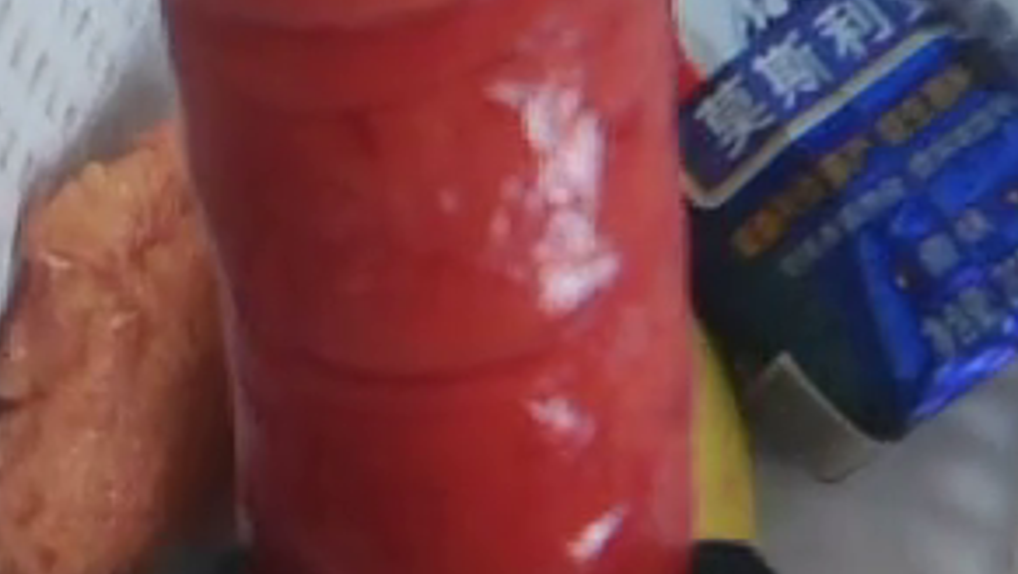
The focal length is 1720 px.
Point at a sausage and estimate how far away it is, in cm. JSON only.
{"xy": [425, 194], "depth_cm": 8.4}
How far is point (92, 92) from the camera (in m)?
0.22
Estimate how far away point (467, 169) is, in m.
0.08
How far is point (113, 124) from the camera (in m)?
0.23
